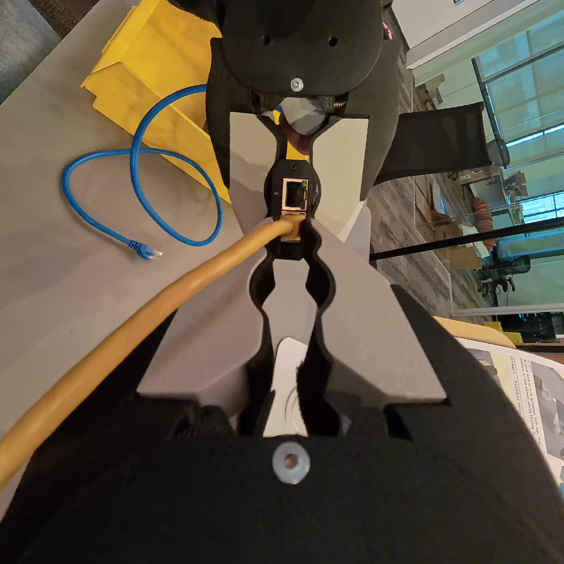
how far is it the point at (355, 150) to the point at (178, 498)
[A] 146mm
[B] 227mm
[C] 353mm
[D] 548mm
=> A
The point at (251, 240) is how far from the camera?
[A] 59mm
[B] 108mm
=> B
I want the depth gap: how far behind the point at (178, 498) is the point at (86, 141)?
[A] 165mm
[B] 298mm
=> B
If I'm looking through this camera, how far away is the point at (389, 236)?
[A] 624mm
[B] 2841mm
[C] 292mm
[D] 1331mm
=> B
